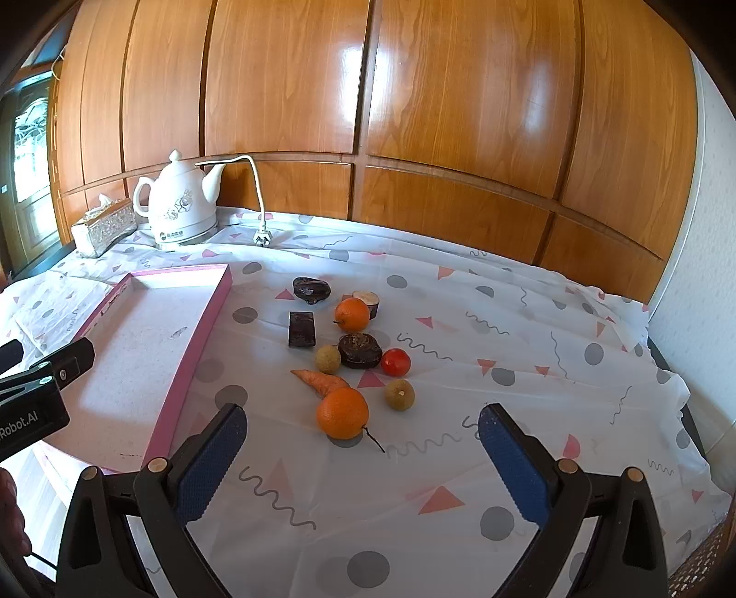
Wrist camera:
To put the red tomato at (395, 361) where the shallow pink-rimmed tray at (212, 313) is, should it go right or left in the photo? left
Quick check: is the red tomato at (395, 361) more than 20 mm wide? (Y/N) Y
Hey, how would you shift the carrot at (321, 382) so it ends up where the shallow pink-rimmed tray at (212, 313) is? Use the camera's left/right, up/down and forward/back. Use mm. 136 mm left, 62 mm up and 51 mm forward
